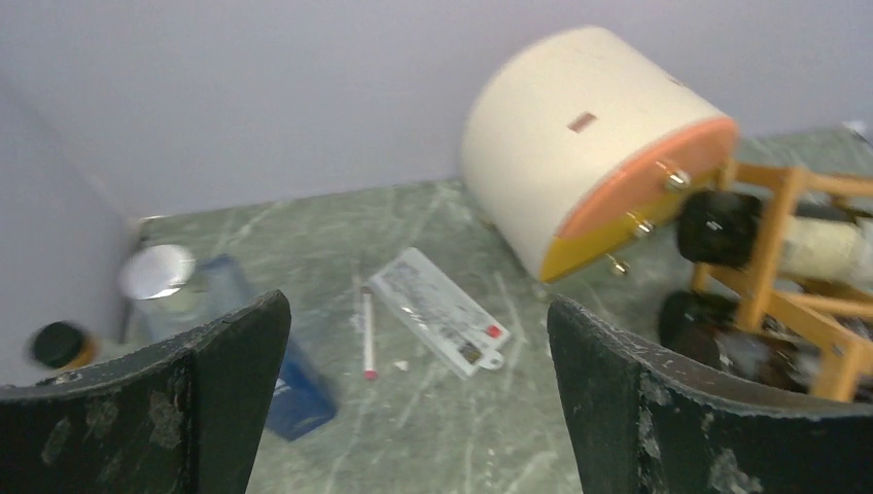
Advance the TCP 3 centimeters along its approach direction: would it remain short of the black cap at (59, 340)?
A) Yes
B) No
A
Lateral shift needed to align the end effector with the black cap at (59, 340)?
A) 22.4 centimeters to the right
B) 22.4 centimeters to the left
B
